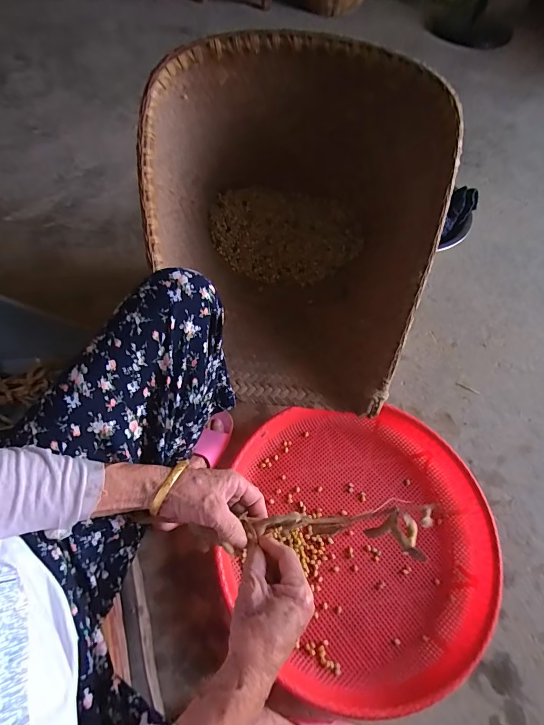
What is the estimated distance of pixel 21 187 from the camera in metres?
1.054

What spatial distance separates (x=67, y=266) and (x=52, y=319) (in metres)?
0.243

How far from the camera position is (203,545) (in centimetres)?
62.4

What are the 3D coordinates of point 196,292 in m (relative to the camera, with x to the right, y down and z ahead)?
(-0.081, -0.075, 0.393)

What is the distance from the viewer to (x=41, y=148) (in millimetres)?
1071

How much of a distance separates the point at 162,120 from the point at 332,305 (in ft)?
1.306

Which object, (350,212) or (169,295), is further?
(350,212)

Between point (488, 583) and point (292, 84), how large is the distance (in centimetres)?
83.9

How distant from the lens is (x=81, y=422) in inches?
14.21

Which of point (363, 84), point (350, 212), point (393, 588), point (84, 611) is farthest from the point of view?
point (350, 212)

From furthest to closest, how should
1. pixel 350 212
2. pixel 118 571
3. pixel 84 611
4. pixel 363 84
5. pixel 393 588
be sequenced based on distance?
1. pixel 350 212
2. pixel 393 588
3. pixel 363 84
4. pixel 118 571
5. pixel 84 611

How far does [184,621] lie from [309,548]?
0.742ft

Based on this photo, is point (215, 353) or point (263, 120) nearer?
point (215, 353)

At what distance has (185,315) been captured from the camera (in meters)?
0.386

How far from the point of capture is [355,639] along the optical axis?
573 millimetres

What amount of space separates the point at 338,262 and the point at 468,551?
0.569m

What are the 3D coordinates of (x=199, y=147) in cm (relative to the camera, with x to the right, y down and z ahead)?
(-12.3, -36.5, 62.1)

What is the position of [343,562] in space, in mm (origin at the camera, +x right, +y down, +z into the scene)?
(121, 338, 618)

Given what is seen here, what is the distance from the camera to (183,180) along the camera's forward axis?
626 millimetres

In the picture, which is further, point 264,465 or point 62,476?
point 264,465

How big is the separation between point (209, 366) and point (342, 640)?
489 mm

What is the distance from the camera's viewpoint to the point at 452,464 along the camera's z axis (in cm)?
67.9

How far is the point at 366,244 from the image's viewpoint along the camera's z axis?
0.713 metres
